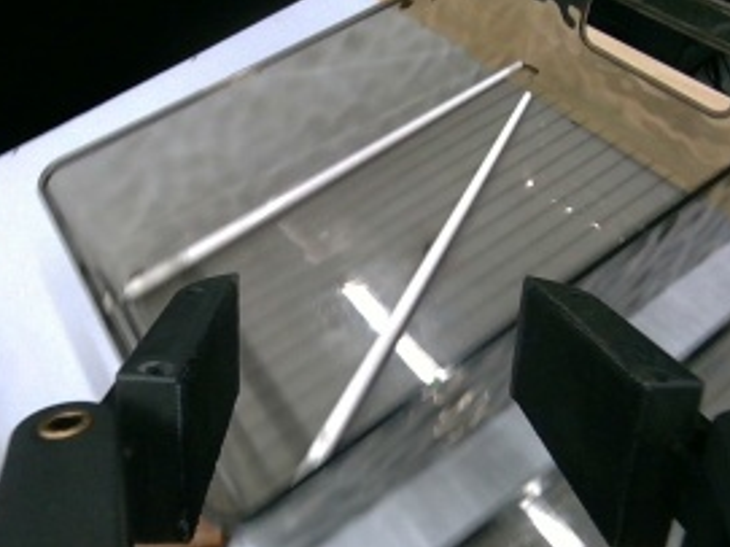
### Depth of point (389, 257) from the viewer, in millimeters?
Around 271 mm

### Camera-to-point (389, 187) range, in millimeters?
Around 294 mm

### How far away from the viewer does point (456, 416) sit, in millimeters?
Around 199 mm

